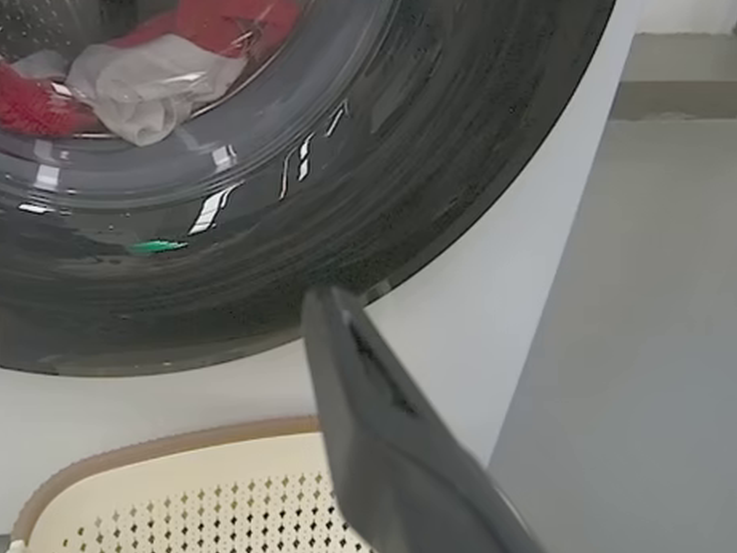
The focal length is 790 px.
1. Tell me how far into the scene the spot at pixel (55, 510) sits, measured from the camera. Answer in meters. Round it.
0.47 meters
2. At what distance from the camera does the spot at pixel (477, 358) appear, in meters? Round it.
0.58 meters
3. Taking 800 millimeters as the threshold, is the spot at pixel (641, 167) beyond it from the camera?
yes
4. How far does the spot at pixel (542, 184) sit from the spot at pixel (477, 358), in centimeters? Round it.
14 centimeters
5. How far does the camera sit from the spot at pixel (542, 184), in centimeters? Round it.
50 centimeters
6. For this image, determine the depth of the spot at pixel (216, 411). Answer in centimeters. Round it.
54 centimeters
